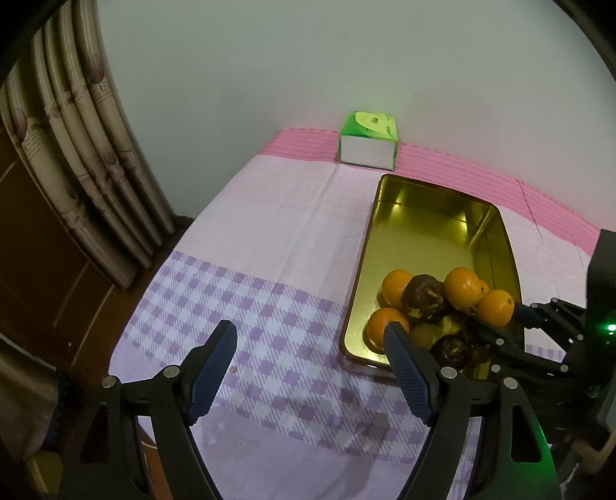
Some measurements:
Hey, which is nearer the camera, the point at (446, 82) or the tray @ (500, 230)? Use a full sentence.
Between the tray @ (500, 230) and the point at (446, 82), the nearer to the camera turns out to be the tray @ (500, 230).
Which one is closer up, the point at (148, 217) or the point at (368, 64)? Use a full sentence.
Checking the point at (148, 217) against the point at (368, 64), the one with less depth is the point at (368, 64).
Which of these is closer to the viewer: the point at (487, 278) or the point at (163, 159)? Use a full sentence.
Comparing the point at (487, 278) and the point at (163, 159), the smaller distance from the camera belongs to the point at (487, 278).
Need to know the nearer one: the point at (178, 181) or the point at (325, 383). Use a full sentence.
Between the point at (178, 181) and the point at (325, 383), the lens is nearest to the point at (325, 383).
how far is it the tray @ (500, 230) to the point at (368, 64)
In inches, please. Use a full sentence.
From the tray @ (500, 230) to the point at (368, 64) it is 14.4 inches.
